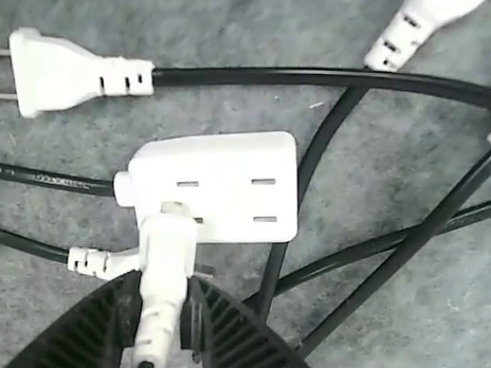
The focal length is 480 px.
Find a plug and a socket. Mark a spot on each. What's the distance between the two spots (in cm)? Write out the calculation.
Plug: pixel (164, 265), depth ≈ 12.9 cm
Socket: pixel (214, 185), depth ≈ 14.6 cm
Gap across the image ≈ 2.7 cm
Depth gap = 14.6 - 12.9 = 1.7 cm
Straight-line distance = √(gap across the image² + depth gap²) = √(2.7² + 1.7²) = 3.2 cm
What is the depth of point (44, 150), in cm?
16.1
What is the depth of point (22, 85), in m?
0.143
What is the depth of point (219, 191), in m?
0.147
